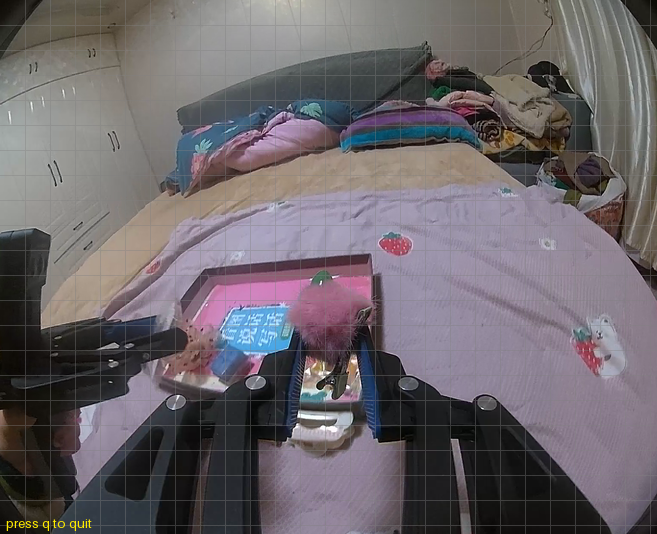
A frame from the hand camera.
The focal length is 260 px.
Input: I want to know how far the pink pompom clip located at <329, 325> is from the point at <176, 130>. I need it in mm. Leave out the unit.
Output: 2824
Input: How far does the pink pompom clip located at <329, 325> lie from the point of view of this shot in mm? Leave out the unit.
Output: 103
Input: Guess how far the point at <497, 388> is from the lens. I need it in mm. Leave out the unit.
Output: 200
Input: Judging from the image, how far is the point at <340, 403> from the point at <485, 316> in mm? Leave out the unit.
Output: 199
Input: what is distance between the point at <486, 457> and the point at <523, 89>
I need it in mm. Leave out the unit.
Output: 1891
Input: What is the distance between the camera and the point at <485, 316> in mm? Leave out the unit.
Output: 273
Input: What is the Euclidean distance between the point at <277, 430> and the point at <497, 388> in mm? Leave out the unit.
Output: 239
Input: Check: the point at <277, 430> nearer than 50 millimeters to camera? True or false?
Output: false
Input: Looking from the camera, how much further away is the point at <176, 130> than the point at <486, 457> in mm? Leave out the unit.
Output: 2003
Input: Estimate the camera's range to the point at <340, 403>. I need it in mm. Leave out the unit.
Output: 208
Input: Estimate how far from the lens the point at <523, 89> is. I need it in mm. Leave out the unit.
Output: 1000
